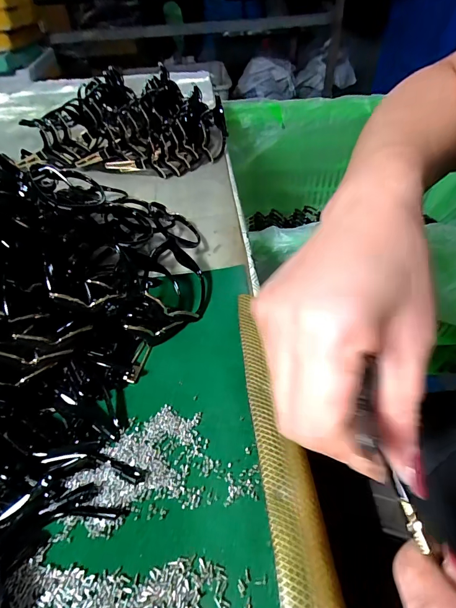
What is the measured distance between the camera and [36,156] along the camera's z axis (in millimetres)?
449

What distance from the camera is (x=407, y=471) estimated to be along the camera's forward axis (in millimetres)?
145

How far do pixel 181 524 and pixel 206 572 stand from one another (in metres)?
0.03

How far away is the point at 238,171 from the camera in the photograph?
866 millimetres

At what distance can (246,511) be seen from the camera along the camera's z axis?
20.6cm

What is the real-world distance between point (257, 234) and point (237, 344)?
0.22 m

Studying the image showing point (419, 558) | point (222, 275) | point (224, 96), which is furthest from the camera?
point (224, 96)

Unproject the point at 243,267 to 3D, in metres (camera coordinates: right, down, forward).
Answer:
(0.014, -0.034, 0.340)

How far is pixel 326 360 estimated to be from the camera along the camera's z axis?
13.2 centimetres

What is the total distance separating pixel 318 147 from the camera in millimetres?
834

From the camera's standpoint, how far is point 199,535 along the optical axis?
0.20 meters

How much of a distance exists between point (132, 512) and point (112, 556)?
2.2 cm

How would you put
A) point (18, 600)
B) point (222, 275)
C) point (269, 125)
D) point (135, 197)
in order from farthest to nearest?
1. point (269, 125)
2. point (135, 197)
3. point (222, 275)
4. point (18, 600)

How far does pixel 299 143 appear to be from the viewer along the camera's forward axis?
2.689 feet

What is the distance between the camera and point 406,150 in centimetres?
19.9

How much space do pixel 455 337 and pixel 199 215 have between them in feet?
1.80

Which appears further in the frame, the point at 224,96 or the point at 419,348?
the point at 224,96

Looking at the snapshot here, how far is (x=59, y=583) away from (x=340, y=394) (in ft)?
0.59

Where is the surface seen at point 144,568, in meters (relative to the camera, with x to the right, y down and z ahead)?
(-0.044, 0.140, 0.191)

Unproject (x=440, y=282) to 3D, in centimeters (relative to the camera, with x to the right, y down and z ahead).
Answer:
(27.2, -2.7, 46.2)

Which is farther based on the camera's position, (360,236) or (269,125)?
(269,125)

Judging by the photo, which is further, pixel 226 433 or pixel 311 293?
pixel 226 433

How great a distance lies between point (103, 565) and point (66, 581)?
0.02m
